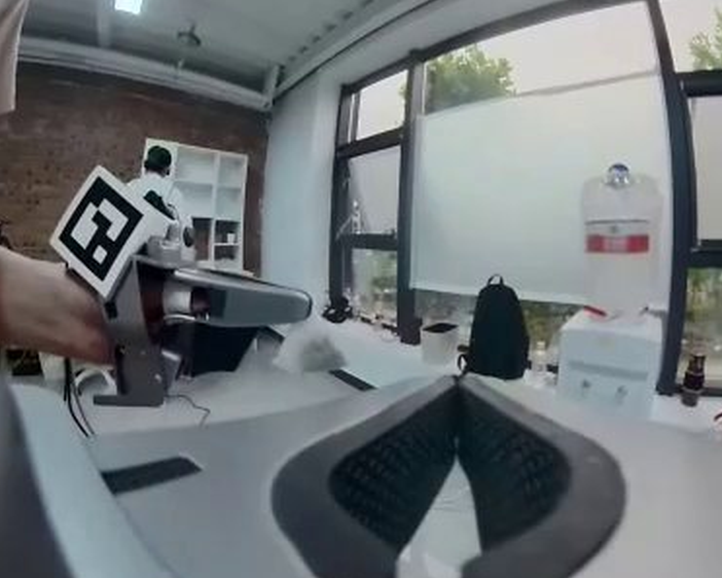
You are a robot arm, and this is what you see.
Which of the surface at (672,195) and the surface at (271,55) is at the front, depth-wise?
The surface at (672,195)
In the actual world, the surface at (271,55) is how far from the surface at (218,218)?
1.70 m
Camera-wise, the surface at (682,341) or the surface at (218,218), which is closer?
The surface at (682,341)
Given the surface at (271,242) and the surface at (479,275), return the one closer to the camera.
The surface at (479,275)
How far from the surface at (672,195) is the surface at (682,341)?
0.70 m
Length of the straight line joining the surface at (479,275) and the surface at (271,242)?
2.28 m
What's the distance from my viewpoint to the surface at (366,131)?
2.44 m
